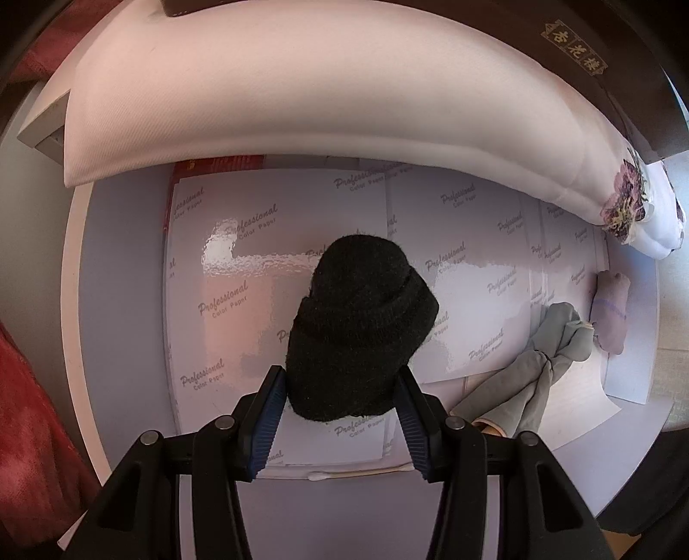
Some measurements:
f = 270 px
Question: Range to pixel 299,284 (cm)? Format: JSON
Answer: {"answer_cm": 15.7}

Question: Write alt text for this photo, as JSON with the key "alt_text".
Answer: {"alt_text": "A two-fingered gripper around a dark, fuzzy fabric bundle above an open drawer lined with sheets of printed paper"}

Question: Which object lies further away from the lens, pixel 219,241 or the black knitted sock roll seen at 358,328? Format: JSON
Answer: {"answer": "pixel 219,241"}

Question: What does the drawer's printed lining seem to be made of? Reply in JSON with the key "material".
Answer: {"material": "glossy paper"}

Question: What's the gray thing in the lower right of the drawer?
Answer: A bundle of gray fabric

